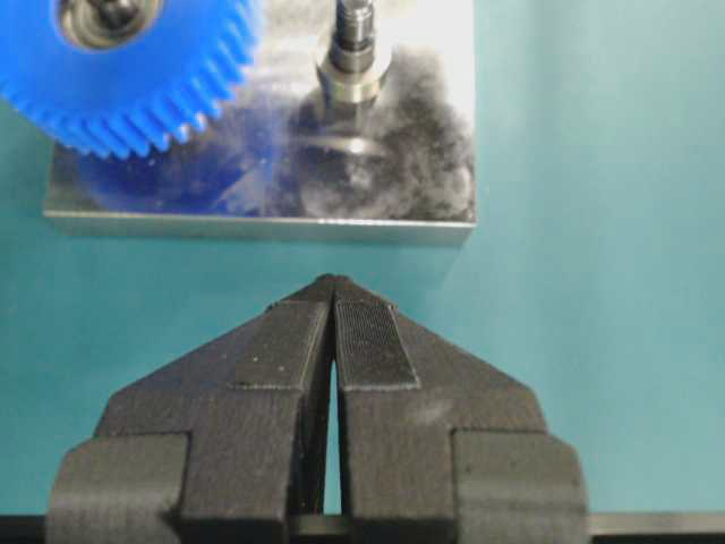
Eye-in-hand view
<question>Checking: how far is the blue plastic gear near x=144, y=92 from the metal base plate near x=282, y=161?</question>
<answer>6.4 cm.</answer>
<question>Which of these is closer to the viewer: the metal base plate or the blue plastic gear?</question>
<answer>The blue plastic gear.</answer>
